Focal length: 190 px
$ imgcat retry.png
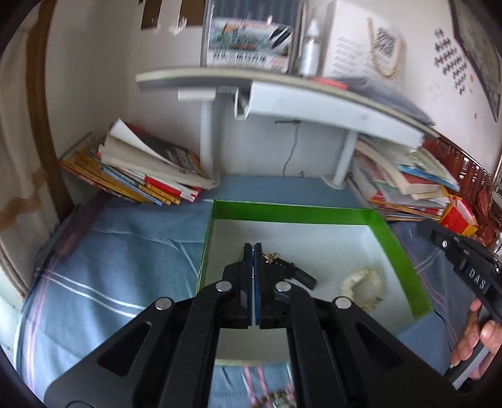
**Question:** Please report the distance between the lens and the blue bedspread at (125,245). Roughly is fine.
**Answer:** 26 centimetres

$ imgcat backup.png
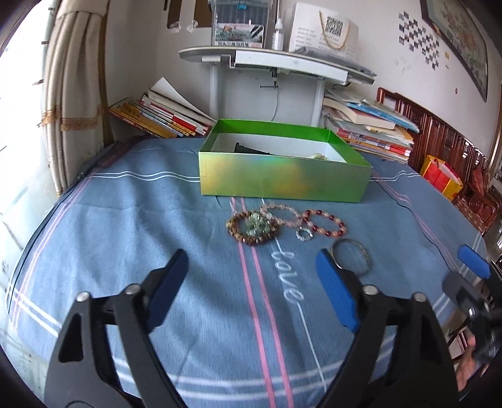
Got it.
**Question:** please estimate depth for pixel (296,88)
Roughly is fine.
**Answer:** 59 centimetres

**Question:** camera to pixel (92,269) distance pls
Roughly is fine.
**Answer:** 16 centimetres

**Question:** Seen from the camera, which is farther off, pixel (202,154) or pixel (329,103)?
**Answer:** pixel (329,103)

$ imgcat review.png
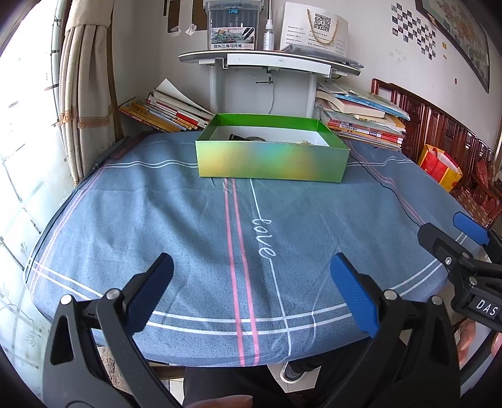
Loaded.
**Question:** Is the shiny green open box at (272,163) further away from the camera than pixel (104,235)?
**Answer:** yes

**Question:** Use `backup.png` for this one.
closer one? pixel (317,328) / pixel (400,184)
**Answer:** pixel (317,328)

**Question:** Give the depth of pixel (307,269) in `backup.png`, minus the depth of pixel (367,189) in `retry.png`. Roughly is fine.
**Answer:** -20 centimetres

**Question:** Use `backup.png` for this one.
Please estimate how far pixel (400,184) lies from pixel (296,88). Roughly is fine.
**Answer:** 46 centimetres

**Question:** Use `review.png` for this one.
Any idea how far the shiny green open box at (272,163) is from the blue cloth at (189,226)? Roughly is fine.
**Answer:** 18 centimetres

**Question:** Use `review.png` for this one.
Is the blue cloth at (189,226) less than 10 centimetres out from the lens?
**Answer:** no

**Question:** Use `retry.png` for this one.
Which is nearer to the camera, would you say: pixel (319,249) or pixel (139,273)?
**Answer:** pixel (139,273)

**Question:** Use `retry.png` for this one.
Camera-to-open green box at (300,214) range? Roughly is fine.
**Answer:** 28 centimetres

